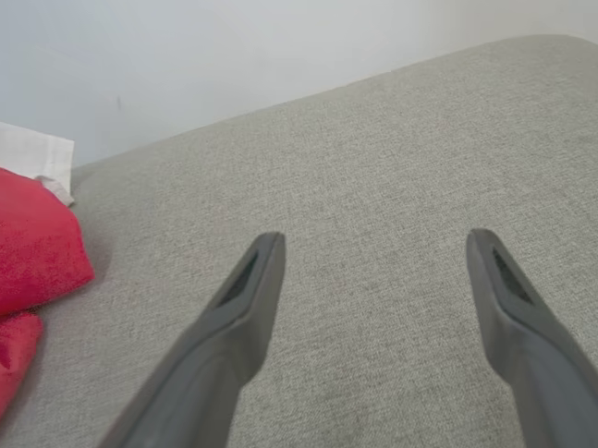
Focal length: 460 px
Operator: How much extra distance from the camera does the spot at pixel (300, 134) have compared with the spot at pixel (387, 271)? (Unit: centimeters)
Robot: Around 14.6 centimetres
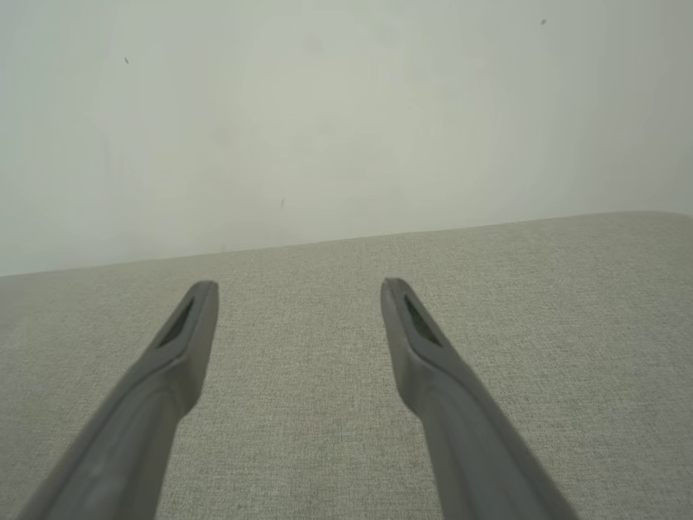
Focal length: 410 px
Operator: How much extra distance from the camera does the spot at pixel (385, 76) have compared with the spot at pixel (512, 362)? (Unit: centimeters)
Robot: Around 31.9 centimetres
